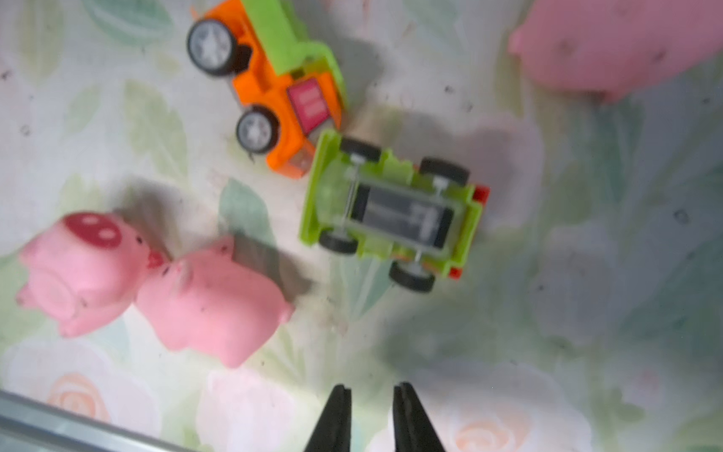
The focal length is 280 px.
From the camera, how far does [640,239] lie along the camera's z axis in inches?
3.98

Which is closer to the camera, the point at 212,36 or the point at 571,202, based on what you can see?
the point at 212,36

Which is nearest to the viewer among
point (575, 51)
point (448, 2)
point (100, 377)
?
point (575, 51)

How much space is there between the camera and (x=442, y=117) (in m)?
0.10

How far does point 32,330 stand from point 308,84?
16.5 centimetres

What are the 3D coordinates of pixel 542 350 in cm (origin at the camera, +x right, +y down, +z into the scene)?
(7.1, 4.6, 11.0)

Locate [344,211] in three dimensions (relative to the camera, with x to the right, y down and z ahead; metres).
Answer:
(-0.004, -0.003, 0.075)

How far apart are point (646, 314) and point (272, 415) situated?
0.15 m

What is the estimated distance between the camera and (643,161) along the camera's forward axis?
0.10 meters

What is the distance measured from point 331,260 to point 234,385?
7.0 cm

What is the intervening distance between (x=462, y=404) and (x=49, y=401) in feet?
0.63

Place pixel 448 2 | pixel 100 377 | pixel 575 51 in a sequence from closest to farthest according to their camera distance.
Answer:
pixel 575 51 → pixel 448 2 → pixel 100 377

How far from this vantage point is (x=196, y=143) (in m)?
0.11

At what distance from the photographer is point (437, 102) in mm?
101

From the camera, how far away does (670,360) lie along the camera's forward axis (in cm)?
10.6

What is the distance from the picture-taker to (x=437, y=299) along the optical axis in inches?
4.36

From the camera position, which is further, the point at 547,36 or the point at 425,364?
the point at 425,364

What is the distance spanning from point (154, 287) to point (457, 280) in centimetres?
10.5

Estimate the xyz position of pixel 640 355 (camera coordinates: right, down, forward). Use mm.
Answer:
(107, 46, 107)

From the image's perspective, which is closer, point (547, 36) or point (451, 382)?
point (547, 36)

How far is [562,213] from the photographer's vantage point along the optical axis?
0.10 m

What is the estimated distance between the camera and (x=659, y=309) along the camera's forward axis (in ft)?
0.34

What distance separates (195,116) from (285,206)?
0.152ft
